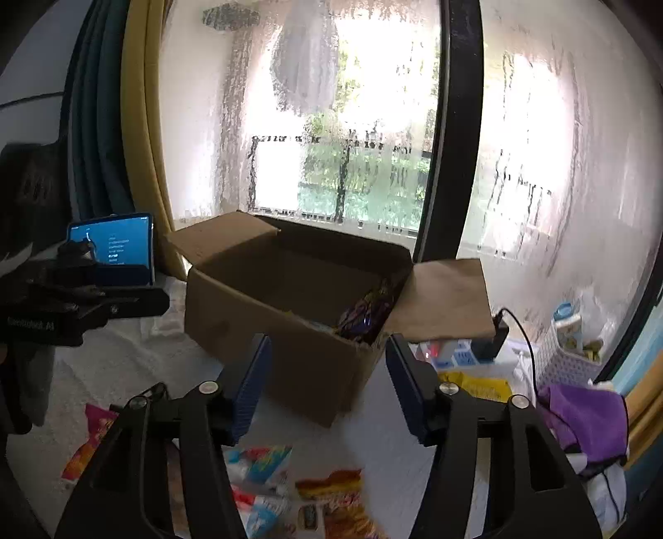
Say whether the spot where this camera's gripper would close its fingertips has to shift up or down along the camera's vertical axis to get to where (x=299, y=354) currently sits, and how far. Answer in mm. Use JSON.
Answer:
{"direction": "down", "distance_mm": 51}

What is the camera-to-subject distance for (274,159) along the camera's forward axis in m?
0.49

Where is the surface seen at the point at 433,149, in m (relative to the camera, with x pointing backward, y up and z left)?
(-0.394, 0.220, -0.190)

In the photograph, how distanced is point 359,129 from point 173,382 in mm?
526

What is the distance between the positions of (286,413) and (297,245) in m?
0.32

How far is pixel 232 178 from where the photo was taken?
1.756ft

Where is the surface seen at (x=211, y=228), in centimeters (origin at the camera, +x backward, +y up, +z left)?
(-44.3, 8.0, 22.0)

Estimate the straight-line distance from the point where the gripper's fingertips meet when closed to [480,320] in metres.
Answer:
0.17

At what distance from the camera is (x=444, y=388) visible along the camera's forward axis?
0.241 feet

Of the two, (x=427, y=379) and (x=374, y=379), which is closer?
(x=427, y=379)

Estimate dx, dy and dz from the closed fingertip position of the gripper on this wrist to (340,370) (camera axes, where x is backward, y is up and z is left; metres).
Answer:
(-0.112, -0.062, -0.012)

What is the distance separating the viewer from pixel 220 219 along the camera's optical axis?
483 millimetres

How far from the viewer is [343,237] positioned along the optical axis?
37.4 centimetres

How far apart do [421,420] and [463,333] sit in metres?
0.17

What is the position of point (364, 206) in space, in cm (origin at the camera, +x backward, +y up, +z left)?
(-49.2, 12.8, -7.1)

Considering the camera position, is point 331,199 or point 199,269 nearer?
point 199,269

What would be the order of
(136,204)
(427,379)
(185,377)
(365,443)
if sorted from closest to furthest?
(427,379) < (365,443) < (185,377) < (136,204)

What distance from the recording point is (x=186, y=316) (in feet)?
1.12

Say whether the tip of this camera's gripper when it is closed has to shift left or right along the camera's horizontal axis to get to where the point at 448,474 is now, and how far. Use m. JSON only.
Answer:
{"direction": "right", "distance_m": 0.028}

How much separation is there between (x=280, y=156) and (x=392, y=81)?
274 mm

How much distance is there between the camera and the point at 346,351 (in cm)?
23.8

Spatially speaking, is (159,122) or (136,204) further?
(136,204)

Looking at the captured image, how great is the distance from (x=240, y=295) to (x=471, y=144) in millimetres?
421

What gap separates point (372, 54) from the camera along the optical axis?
1.147ft

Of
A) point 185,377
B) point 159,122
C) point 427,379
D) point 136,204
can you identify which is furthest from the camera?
point 136,204

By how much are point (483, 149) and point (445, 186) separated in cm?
10.6

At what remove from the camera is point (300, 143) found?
46.4cm
